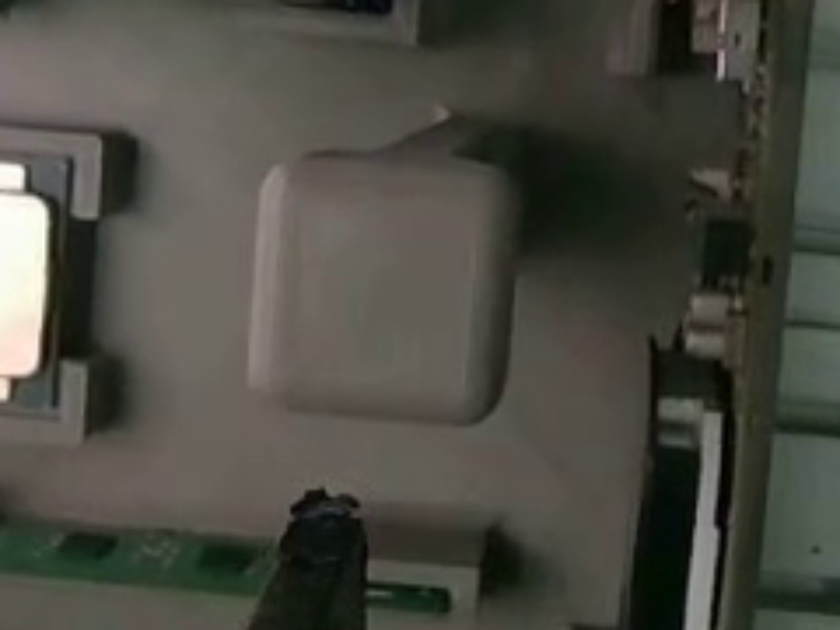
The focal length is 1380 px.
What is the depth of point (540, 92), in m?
0.29
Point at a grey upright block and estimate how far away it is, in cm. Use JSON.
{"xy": [379, 285], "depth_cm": 15.4}
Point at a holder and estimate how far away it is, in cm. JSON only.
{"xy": [505, 75], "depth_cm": 29.3}
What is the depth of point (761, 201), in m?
0.22
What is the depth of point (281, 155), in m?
0.29
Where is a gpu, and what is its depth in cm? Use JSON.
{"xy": [684, 463], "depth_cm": 22.0}
